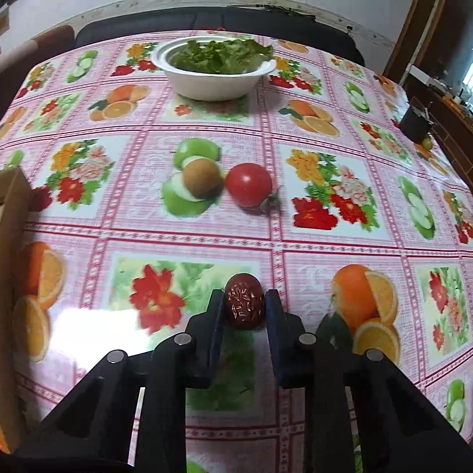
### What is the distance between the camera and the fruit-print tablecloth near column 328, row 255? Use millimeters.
154 millimeters

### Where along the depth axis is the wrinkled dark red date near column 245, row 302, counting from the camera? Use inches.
4.3 inches

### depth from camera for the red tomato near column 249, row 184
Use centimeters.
14.3 centimeters

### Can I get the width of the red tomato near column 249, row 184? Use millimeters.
35 millimeters

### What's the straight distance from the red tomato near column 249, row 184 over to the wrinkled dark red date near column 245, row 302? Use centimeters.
7.5 centimeters

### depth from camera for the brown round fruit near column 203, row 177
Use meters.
0.149 meters

